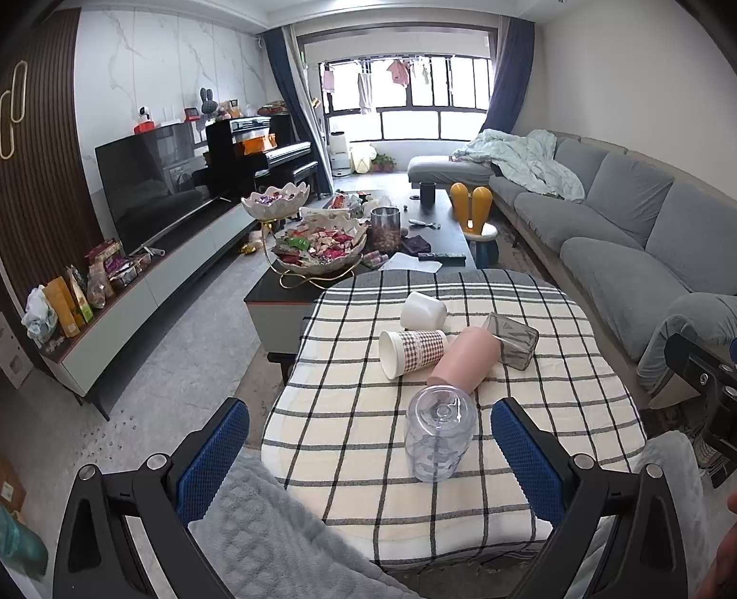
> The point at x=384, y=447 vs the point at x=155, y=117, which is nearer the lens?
point at x=384, y=447
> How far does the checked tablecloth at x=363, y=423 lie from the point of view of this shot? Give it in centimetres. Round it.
38
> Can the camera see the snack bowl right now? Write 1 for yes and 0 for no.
1
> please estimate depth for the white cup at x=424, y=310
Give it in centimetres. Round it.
49
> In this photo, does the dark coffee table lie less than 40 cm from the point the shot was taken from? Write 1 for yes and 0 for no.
0
